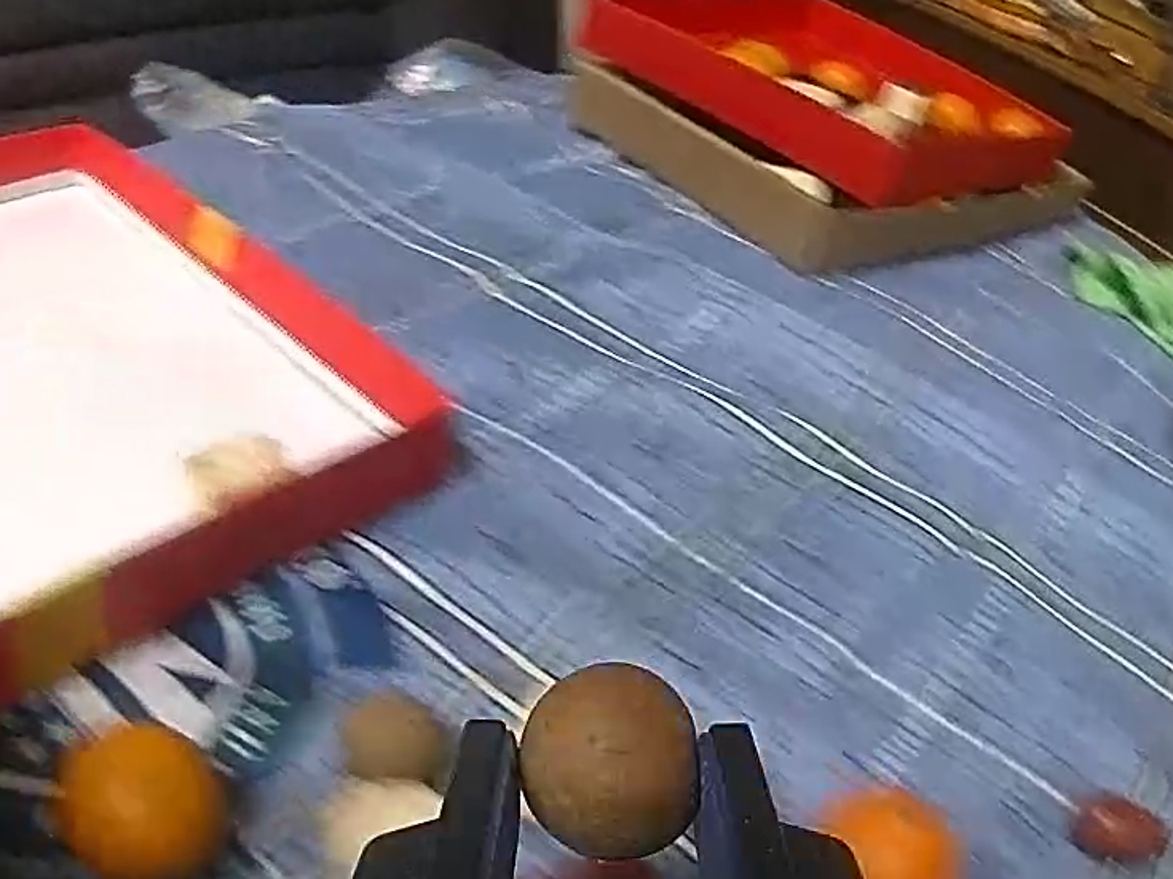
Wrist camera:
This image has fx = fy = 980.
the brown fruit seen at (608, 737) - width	2.1cm
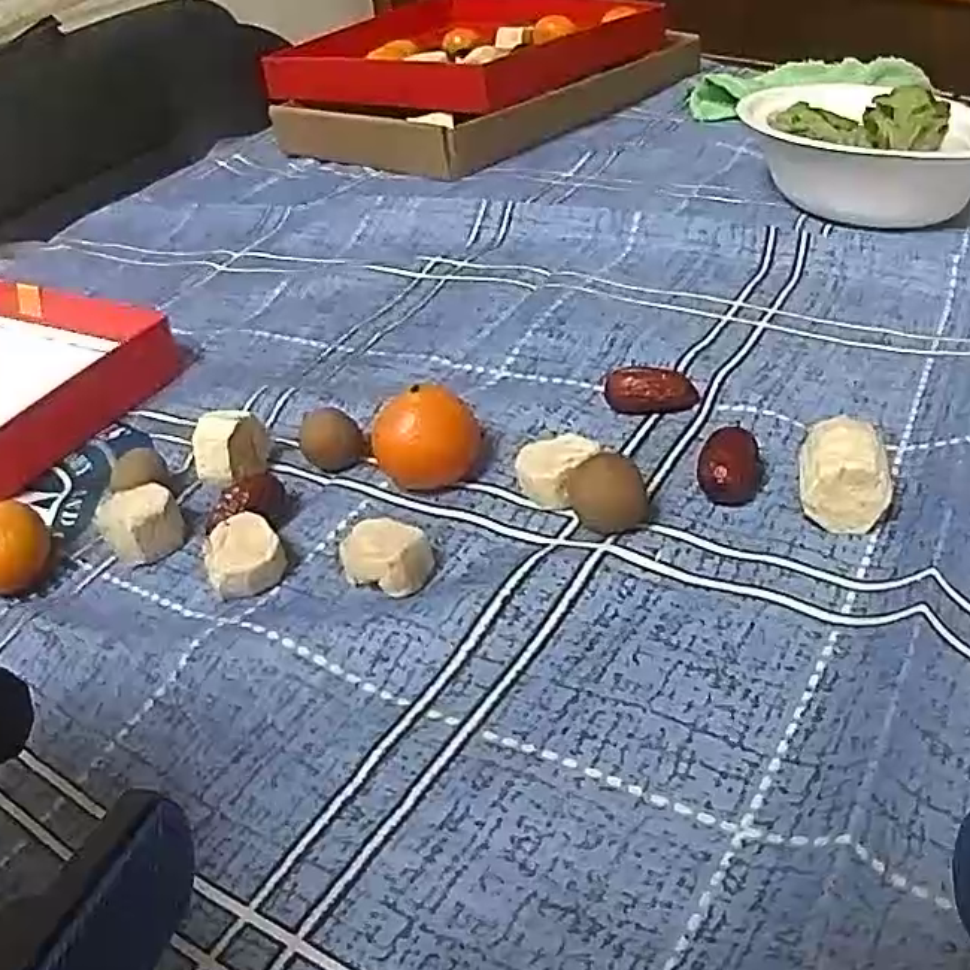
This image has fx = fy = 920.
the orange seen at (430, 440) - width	3.6cm
